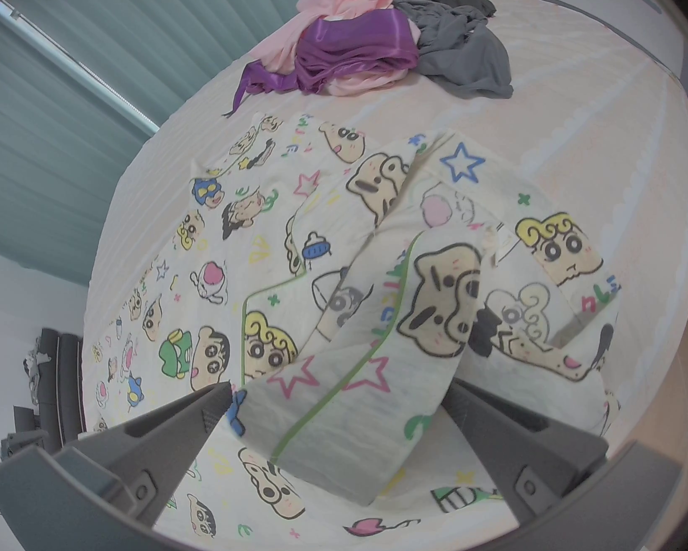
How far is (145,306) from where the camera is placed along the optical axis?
0.692 feet

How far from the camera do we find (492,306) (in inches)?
4.02

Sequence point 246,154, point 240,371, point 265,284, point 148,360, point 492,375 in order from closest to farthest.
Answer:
point 492,375 → point 240,371 → point 265,284 → point 148,360 → point 246,154

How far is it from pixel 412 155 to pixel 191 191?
0.25 metres

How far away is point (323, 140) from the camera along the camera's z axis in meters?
0.16

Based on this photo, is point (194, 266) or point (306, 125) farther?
point (194, 266)

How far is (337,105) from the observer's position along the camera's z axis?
0.21 metres

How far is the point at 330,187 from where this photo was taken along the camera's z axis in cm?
14.3

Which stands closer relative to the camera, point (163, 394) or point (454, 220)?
point (454, 220)

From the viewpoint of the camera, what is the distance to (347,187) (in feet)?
0.43

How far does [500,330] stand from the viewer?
9.6cm

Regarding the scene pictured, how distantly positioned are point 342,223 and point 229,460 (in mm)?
169

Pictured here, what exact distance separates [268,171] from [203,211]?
101 millimetres

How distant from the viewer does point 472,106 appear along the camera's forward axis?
0.497ft

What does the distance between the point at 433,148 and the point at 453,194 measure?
0.03m

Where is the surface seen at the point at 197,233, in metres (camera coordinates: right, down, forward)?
(-0.160, -0.047, 0.205)

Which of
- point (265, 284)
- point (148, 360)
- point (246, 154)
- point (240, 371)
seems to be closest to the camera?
point (240, 371)

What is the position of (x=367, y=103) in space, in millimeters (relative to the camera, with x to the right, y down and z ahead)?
(28, -184, 195)

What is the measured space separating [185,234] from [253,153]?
0.13 meters

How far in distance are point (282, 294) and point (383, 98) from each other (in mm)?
222

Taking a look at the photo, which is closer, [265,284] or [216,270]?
[265,284]

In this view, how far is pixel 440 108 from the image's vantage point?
0.16 m

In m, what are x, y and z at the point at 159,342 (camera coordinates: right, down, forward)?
(-0.195, 0.071, 0.176)
